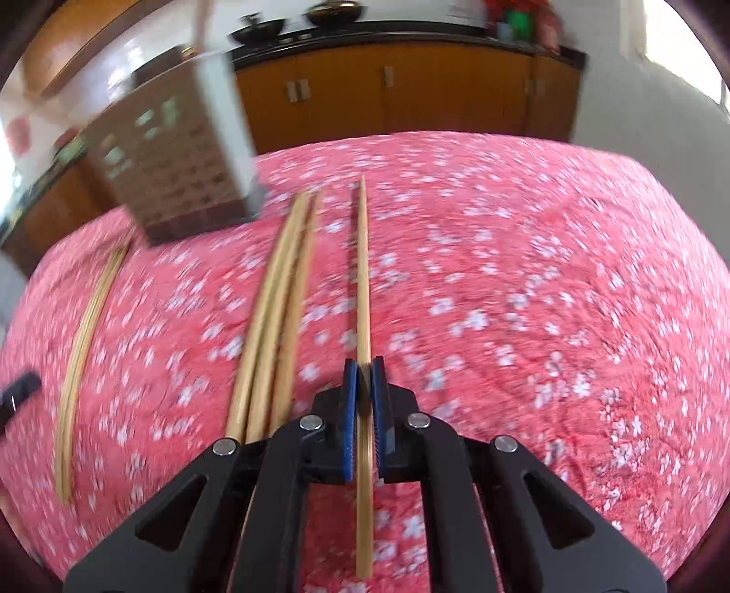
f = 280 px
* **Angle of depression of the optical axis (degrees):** 53
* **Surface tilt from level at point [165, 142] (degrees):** 85
